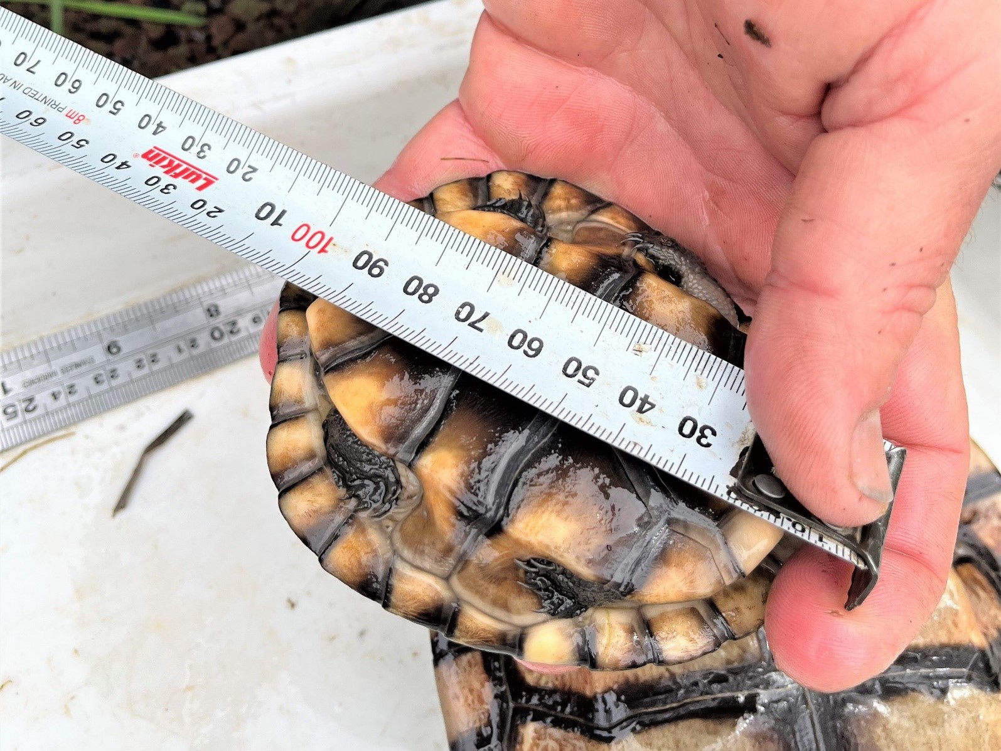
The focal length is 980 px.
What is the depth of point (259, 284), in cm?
25.8
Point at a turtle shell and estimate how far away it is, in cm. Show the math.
Position in the image: (508, 465)
Endpoints: (287, 288), (736, 637)
Apparent size = sqrt((736 - 287)**2 + (637 - 288)**2) = 569 px
Real size ~ 9.1 cm
Distance = focal length * real size / apparent size = 980 * 9.1 / 569 = 15.7 cm
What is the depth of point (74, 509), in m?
0.239
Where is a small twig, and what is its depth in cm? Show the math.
Position in the image: (146, 453)
Endpoints: (111, 515), (185, 410)
Apparent size = sqrt((185 - 111)**2 + (515 - 410)**2) = 128 px
Real size ~ 3.2 cm
Distance = focal length * real size / apparent size = 980 * 3.2 / 128 = 24.5 cm
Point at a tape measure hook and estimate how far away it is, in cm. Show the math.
Position in the image: (802, 520)
Endpoints: (736, 465), (882, 552)
Apparent size = sqrt((882 - 736)**2 + (552 - 465)**2) = 170 px
Real size ~ 2.4 cm
Distance = focal length * real size / apparent size = 980 * 2.4 / 170 = 13.8 cm
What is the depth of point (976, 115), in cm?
13.1
